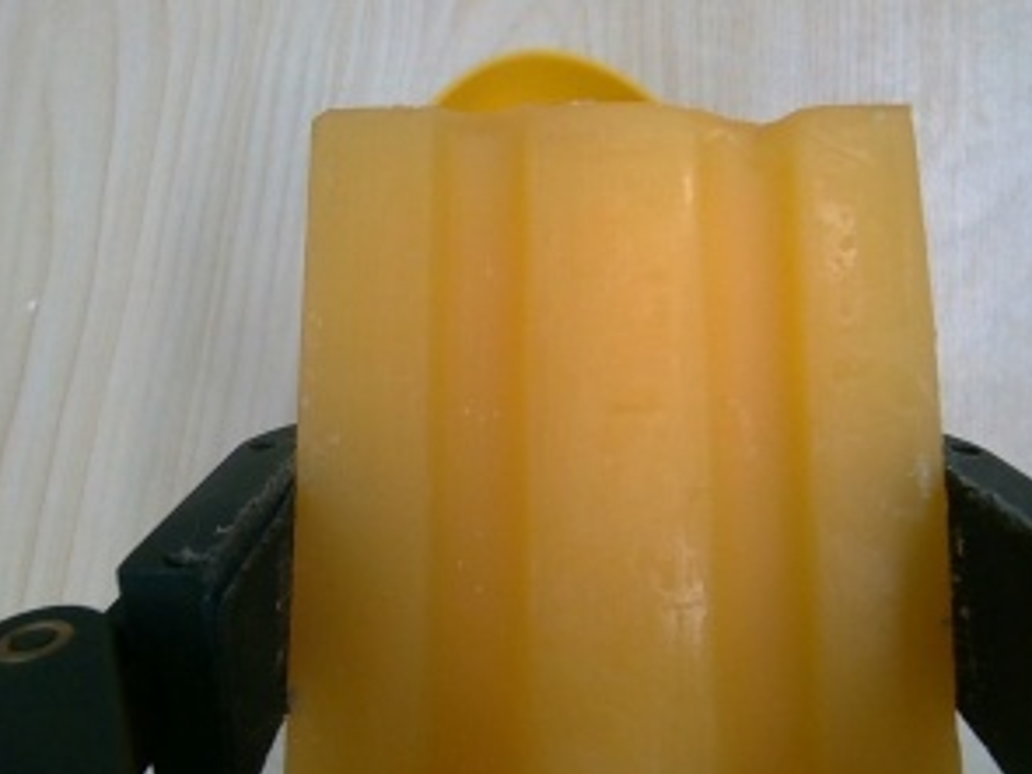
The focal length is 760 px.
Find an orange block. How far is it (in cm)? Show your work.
Location: (617, 474)
Opposite edges: (299, 471), (942, 471)
Apparent size = 942 − 299 = 643 px
Physical size ≈ 6.6 cm
Distance from the camera = focal length × physical size ÷ apparent size = 760 × 6.6 ÷ 643 = 7.8 cm
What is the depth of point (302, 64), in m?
0.21
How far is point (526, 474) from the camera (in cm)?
7.6
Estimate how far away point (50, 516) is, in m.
0.20
